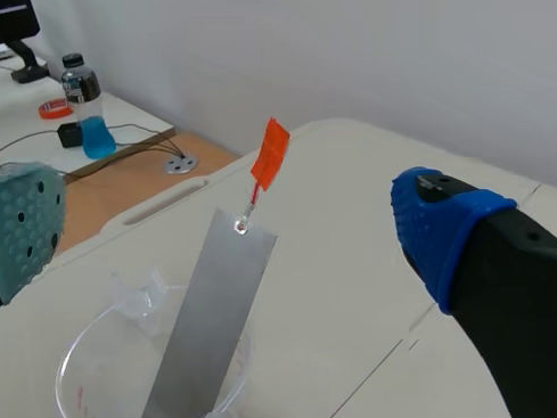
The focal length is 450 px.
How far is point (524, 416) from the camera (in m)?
0.08
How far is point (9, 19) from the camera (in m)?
1.17
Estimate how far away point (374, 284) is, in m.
0.36
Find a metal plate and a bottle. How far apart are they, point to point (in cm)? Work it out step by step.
Metal plate: at (231, 265), depth ≈ 23.5 cm
Bottle: at (79, 81), depth ≈ 86.8 cm
Difference in the image plane ≈ 41.9 cm
Depth difference = 86.8 − 23.5 = 63.3 cm
Total distance = √(difference in the image plane² + depth difference²) = √(41.9² + 63.3²) = 75.9 cm
